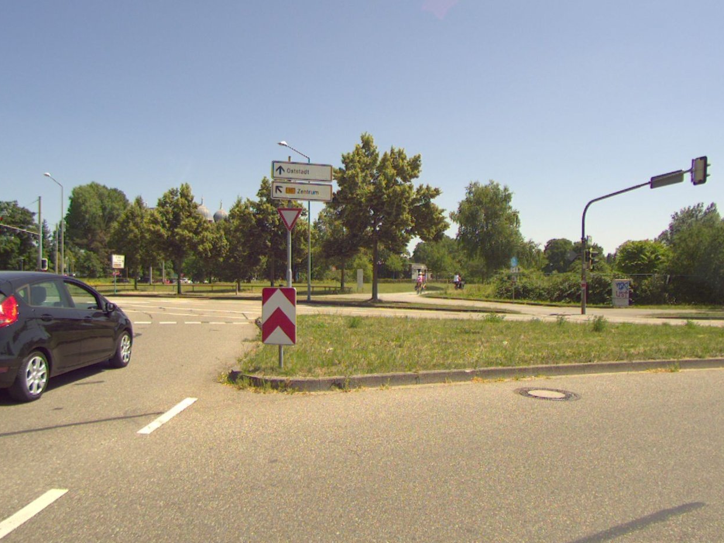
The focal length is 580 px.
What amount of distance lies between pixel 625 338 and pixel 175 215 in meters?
41.9

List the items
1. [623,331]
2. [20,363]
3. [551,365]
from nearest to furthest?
[20,363]
[551,365]
[623,331]

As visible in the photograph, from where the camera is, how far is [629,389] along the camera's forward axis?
795 cm

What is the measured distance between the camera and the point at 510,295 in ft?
135

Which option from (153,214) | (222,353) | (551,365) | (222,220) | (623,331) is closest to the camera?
(551,365)

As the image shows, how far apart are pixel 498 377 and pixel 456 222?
55232 millimetres

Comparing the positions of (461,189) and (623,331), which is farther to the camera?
(461,189)

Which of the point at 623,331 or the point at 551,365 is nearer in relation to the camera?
the point at 551,365

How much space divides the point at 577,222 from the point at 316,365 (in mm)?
25039

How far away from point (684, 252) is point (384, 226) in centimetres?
1736

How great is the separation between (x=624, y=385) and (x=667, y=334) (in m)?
4.99

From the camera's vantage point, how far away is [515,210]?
2530 inches

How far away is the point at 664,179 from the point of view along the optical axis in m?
24.8

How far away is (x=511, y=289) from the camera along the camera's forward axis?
142 feet

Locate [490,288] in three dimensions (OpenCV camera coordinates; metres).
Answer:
(9.43, 1.23, 44.35)

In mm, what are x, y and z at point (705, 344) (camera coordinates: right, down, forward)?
(6042, 1245, 11079)

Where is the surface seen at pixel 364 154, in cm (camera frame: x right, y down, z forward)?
(12, -715, 3686)

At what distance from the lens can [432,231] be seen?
38.3m

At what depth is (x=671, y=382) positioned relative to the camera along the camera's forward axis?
8421 millimetres

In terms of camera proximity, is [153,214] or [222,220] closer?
[153,214]

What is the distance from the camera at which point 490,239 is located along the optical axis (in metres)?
62.3

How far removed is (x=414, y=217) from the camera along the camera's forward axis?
3649 cm

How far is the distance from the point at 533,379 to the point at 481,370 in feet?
2.29
